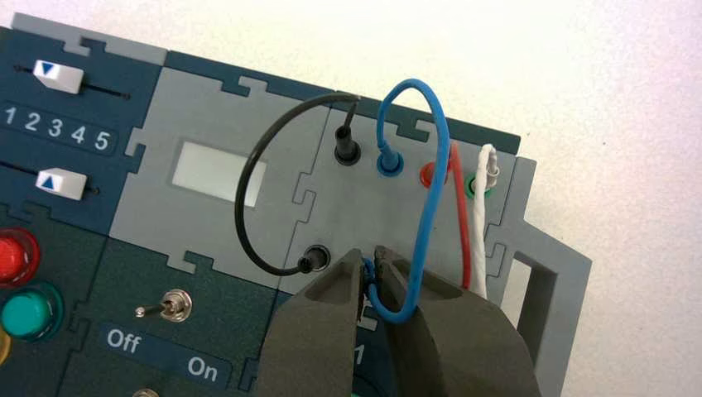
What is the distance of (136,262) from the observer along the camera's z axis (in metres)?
0.188

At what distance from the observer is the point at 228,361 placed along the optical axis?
18.0cm

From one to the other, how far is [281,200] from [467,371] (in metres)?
0.133

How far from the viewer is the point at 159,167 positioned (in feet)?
0.628

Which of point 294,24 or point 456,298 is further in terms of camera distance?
point 294,24

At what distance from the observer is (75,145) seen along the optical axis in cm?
19.6

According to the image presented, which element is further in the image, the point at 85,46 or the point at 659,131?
the point at 659,131

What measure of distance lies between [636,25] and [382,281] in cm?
29.5

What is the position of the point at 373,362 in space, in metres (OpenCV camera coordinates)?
(0.014, 0.081, 0.174)

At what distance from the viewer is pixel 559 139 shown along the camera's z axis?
0.259m

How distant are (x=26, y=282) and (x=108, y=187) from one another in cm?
6.8

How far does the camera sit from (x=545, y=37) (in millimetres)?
265

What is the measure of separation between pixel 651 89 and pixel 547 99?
74 mm

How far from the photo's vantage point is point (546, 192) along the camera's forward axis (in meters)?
0.257

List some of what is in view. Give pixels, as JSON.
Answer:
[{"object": "wire panel", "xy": [351, 208]}, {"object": "blue wire", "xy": [444, 150]}]

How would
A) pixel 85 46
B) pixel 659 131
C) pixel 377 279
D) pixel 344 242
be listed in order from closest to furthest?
pixel 377 279, pixel 344 242, pixel 85 46, pixel 659 131

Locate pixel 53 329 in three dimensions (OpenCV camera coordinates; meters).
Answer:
(-0.157, 0.069, 0.187)

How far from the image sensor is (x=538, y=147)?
26.0 cm
